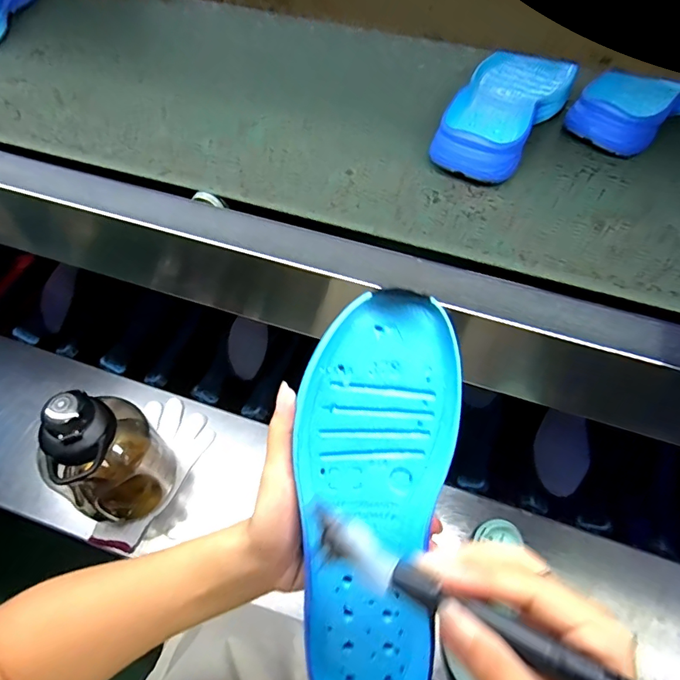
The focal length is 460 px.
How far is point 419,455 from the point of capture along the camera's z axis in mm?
272

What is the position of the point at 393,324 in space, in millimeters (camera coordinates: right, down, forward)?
(31, -9, 260)

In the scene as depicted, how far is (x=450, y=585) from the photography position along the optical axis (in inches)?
7.99

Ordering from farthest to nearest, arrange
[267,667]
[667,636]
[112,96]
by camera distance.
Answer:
1. [667,636]
2. [112,96]
3. [267,667]

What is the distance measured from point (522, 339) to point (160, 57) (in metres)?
0.627

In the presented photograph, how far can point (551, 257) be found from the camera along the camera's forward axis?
37.1 cm

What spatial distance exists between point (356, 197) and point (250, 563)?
30.0 centimetres

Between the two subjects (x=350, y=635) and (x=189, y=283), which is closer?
(x=350, y=635)

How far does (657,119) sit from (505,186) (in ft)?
0.543

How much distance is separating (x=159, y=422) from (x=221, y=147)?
444 mm

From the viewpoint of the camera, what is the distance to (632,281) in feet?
1.172

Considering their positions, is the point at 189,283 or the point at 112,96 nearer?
the point at 112,96

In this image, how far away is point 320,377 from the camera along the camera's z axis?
10.48 inches

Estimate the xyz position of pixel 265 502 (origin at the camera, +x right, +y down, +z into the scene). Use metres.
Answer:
(-0.043, 0.095, 0.267)

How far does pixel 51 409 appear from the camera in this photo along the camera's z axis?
49.5 cm

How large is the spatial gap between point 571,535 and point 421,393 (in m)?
0.532

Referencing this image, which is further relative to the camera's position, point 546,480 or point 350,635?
point 546,480

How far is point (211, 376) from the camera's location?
0.787 m

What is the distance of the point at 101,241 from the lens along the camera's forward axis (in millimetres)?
1158

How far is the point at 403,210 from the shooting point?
399 mm

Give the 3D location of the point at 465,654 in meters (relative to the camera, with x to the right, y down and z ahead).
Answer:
(0.051, 0.129, 0.188)

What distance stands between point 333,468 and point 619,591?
579mm

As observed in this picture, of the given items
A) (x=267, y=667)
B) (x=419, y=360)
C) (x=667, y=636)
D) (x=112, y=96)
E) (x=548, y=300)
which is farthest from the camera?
(x=667, y=636)
